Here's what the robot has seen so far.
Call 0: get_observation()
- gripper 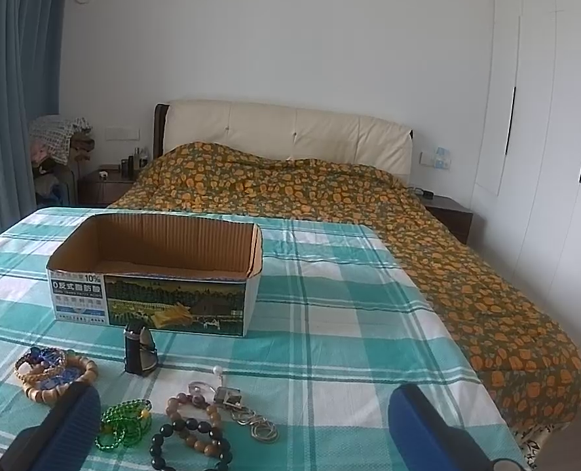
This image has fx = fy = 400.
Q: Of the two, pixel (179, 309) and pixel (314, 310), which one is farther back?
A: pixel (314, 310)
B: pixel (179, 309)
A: A
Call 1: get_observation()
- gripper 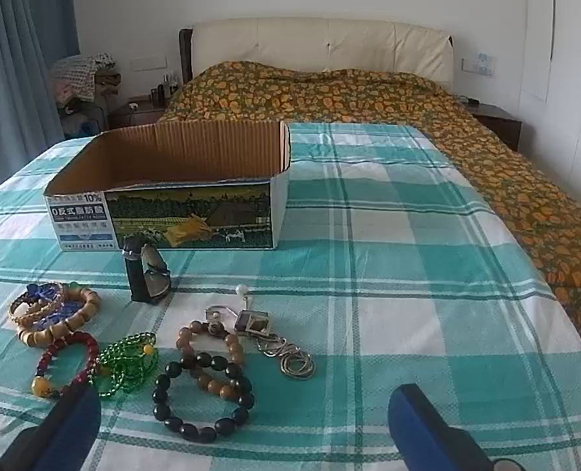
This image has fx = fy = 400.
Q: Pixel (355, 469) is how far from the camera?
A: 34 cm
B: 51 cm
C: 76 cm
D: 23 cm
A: D
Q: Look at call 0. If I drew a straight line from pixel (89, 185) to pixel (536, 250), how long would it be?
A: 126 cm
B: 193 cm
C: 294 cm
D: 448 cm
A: C
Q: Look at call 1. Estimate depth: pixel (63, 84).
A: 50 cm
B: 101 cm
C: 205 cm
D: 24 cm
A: C
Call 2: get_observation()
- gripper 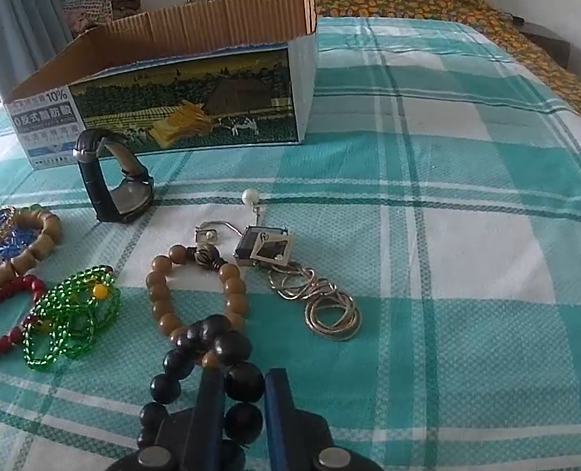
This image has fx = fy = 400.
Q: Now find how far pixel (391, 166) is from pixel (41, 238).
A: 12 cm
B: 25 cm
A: B
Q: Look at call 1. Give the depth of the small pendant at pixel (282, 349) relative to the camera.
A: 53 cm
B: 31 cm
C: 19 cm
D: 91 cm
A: B
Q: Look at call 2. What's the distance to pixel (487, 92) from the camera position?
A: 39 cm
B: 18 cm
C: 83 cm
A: A
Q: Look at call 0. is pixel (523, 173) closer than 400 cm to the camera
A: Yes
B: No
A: A
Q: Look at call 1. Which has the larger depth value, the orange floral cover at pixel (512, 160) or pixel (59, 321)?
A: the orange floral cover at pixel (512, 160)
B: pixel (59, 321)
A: A
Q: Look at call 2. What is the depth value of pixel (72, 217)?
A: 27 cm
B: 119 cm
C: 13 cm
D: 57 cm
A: A
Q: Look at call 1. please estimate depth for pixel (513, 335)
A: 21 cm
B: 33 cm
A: B
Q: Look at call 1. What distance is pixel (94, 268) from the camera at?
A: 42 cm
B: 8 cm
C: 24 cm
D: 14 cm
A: A
